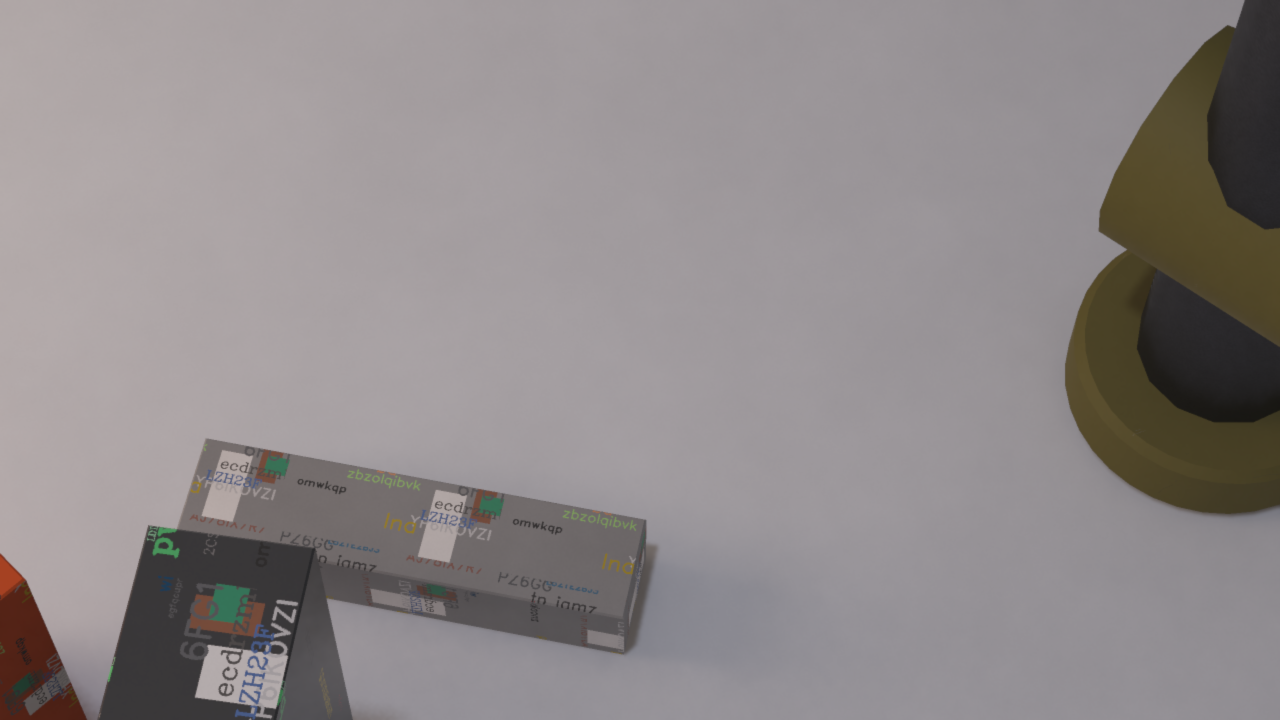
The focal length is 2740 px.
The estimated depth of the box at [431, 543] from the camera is 1094 millimetres.
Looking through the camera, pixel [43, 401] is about 1166 millimetres away.
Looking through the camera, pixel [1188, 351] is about 1094 millimetres away.
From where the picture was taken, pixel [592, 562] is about 1091 millimetres away.
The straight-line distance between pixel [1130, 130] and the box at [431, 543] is 382 millimetres.
